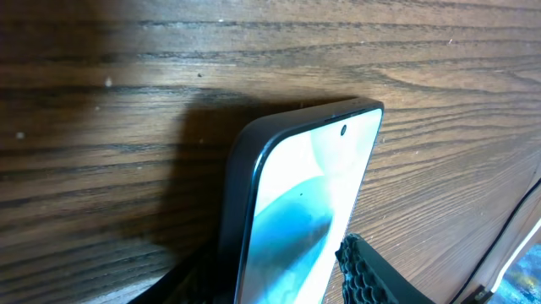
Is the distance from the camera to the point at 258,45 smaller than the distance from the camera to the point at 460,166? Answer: Yes
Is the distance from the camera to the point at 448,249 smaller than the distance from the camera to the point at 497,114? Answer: No
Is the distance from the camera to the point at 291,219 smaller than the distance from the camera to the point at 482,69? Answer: Yes
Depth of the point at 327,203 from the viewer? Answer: Approx. 9.2 cm
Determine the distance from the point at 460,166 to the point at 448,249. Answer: Approx. 12.2 cm
